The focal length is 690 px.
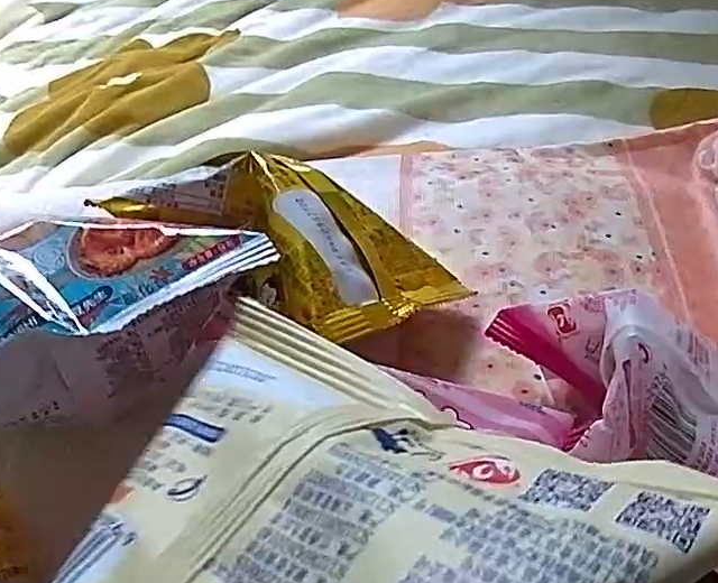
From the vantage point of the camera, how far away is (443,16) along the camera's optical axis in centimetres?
75.3

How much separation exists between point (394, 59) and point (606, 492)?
2.181 feet

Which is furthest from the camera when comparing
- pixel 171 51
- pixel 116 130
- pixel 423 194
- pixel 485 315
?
pixel 171 51

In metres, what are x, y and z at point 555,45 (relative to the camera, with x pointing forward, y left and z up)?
(0.694, -0.214, 0.270)

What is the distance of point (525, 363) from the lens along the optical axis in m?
0.226

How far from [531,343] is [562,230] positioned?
3.25 inches

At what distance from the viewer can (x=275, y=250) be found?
0.187 metres

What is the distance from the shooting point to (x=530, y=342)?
20.2 centimetres

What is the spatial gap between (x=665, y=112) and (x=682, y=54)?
0.138 metres

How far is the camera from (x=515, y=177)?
291mm

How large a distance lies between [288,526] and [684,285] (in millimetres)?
209

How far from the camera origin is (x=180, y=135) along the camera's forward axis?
627mm

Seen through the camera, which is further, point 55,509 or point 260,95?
point 260,95

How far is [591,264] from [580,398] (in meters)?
0.084

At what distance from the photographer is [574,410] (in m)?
0.185

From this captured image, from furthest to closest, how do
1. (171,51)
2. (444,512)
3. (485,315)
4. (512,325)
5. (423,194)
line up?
1. (171,51)
2. (423,194)
3. (485,315)
4. (512,325)
5. (444,512)

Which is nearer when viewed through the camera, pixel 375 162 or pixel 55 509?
pixel 55 509

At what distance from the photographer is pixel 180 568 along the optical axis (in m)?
0.088

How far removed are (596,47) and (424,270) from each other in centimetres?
58.2

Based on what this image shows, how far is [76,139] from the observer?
2.133 ft

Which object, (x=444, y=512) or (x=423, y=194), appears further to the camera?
(x=423, y=194)

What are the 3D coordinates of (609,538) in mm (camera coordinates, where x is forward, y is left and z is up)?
(71, -29, -27)

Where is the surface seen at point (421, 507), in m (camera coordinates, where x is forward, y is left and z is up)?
(0.083, -0.008, -0.027)
